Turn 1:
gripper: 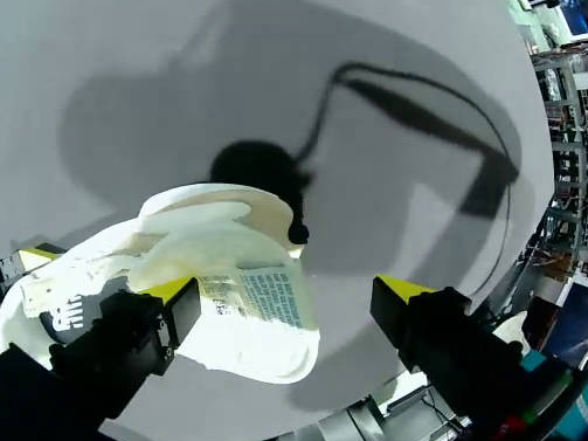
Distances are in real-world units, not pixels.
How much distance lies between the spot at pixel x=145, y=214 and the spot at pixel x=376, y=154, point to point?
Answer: The distance is about 8.1 inches.
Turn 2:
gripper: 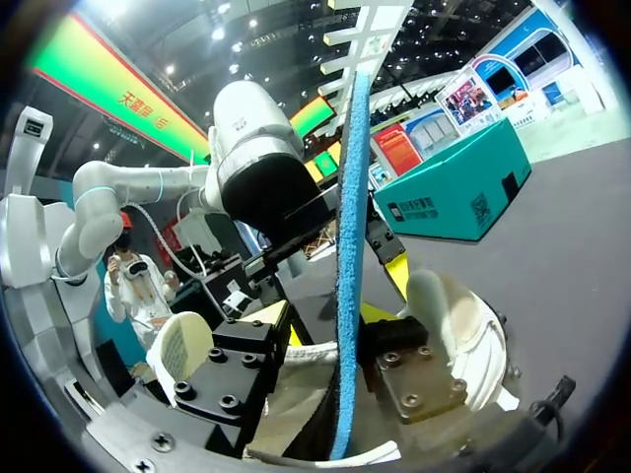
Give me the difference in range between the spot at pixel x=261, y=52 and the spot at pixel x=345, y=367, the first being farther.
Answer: The spot at pixel x=261, y=52 is 155.7 inches farther back.
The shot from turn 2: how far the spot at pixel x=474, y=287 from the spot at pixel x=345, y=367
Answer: roughly 8.6 inches
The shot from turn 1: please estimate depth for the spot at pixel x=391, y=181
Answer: Depth: 8.9 inches.
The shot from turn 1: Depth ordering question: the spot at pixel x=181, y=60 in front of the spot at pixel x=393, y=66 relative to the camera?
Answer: Yes
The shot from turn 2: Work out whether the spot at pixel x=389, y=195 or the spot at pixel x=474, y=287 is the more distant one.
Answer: The spot at pixel x=389, y=195 sits farther back.
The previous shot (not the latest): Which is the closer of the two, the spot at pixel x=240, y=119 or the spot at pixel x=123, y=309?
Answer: The spot at pixel x=123, y=309, it seems.
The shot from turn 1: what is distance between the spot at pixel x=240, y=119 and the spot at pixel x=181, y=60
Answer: It comes to 3.0 inches.
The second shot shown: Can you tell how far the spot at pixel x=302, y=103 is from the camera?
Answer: Depth: 264.8 inches.
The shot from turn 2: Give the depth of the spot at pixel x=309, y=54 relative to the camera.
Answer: The depth is 185.7 inches.
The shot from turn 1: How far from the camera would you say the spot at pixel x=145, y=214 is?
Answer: I'd estimate 6.3 inches.
